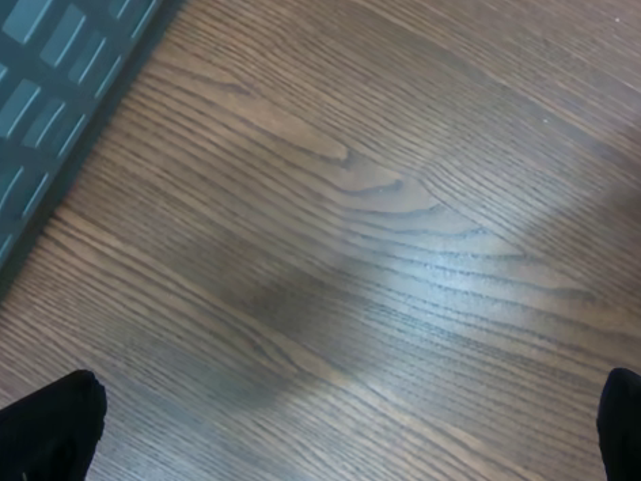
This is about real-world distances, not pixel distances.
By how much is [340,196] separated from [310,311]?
7.7cm

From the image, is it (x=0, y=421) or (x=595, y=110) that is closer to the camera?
(x=0, y=421)

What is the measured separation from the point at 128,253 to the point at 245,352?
0.097 metres

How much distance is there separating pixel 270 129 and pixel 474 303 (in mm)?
175

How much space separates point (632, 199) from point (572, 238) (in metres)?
0.050

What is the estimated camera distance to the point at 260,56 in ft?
0.958

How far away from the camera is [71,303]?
0.933ft

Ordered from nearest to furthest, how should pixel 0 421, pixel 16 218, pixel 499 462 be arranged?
pixel 0 421
pixel 16 218
pixel 499 462

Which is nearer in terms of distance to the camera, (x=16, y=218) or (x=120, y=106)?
(x=16, y=218)

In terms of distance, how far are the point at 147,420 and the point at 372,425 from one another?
14.2 centimetres

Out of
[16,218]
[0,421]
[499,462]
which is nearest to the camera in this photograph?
[0,421]

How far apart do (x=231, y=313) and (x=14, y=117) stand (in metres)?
0.153

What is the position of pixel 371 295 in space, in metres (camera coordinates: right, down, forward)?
(0.033, 0.035, 0.284)

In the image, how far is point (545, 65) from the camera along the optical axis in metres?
0.291

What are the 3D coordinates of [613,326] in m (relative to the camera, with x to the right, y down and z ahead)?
(0.195, 0.057, 0.282)

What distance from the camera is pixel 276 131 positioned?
0.289m

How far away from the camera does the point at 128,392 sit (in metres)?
0.281

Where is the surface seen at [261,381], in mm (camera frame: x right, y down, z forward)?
(-37, 89, 281)

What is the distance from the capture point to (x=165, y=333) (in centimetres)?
28.3

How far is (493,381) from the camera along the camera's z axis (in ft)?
0.920

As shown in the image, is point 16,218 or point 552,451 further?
point 552,451

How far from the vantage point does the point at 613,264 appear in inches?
11.17

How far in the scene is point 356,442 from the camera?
0.916ft
